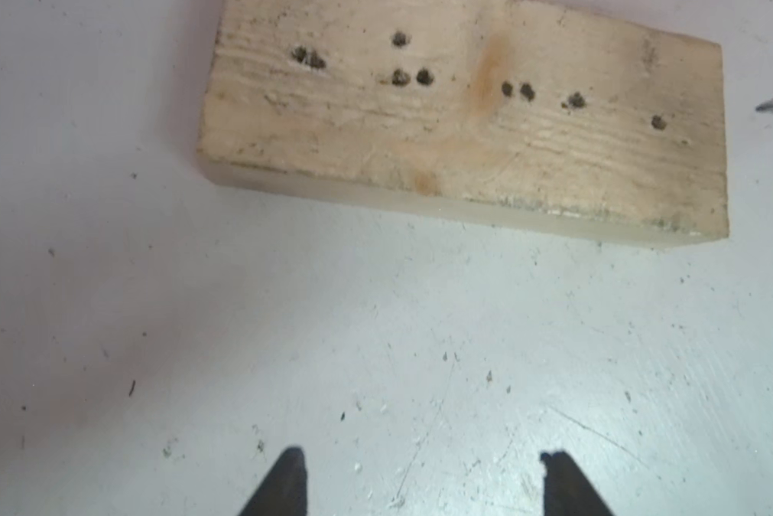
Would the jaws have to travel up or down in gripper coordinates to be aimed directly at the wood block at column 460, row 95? Up
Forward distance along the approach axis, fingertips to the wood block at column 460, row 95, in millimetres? Roughly 118 millimetres
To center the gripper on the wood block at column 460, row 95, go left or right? Right
